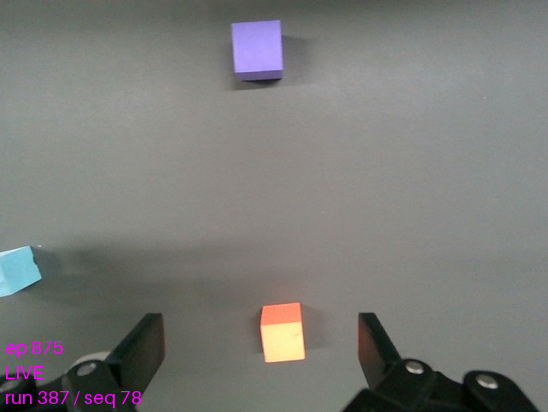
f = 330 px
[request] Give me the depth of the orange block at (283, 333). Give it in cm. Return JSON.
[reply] {"answer_cm": 49.7}
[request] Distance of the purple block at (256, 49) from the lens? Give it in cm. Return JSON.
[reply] {"answer_cm": 42.1}
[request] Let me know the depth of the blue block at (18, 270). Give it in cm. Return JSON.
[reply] {"answer_cm": 51.1}
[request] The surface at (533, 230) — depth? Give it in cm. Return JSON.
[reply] {"answer_cm": 51.9}
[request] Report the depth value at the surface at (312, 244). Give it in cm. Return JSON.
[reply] {"answer_cm": 52.9}
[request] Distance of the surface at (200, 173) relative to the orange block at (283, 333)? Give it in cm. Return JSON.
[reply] {"answer_cm": 27.4}
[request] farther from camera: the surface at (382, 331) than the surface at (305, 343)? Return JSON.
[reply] {"answer": false}
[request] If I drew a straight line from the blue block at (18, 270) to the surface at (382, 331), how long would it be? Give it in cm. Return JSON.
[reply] {"answer_cm": 58.7}
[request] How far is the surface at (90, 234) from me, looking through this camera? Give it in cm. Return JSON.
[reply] {"answer_cm": 53.2}
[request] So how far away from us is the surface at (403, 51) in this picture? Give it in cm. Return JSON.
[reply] {"answer_cm": 47.3}
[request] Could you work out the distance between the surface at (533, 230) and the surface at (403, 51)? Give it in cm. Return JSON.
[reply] {"answer_cm": 34.8}
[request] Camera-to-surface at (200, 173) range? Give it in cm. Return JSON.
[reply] {"answer_cm": 51.0}
